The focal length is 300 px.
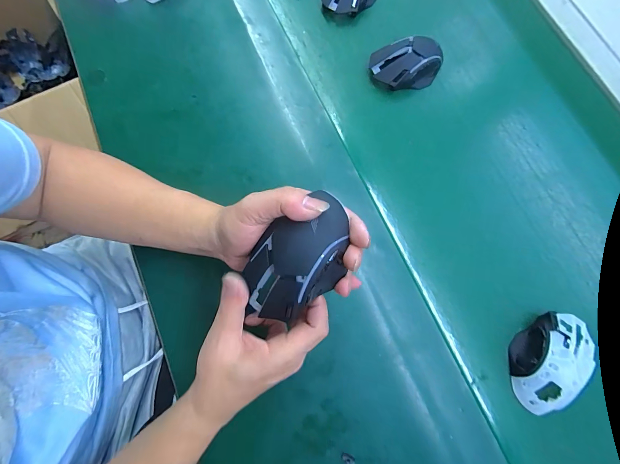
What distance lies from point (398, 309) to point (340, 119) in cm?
26.9

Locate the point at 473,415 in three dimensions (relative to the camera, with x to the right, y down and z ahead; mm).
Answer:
(179, 201, 327)

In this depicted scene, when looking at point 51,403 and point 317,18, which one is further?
point 317,18

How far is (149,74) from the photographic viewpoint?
1.426 ft

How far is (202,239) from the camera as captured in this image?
284 millimetres

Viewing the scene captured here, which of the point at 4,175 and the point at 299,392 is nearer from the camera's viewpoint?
the point at 4,175

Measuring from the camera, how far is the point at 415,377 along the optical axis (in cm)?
33.4

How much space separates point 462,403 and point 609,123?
457 mm

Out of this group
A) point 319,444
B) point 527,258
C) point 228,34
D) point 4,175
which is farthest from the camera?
point 228,34

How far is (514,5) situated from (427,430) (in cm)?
62.7

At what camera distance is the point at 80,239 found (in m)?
0.445

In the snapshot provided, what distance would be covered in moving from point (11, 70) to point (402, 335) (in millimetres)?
997

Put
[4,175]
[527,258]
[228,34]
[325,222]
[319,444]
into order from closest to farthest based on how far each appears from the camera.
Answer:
1. [325,222]
2. [4,175]
3. [319,444]
4. [527,258]
5. [228,34]

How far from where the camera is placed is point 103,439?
32.7 centimetres

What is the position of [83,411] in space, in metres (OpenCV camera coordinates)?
(-0.220, 0.175, 0.291)

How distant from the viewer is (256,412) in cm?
33.1

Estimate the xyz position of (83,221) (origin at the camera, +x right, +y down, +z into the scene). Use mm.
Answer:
(-241, -12, 318)

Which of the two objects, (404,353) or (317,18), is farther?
(317,18)

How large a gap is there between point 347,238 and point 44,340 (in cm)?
30.1

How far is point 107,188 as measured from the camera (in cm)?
29.9

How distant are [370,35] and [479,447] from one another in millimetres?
559

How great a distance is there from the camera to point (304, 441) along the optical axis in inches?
12.63

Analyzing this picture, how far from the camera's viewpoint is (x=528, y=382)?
1.094 ft
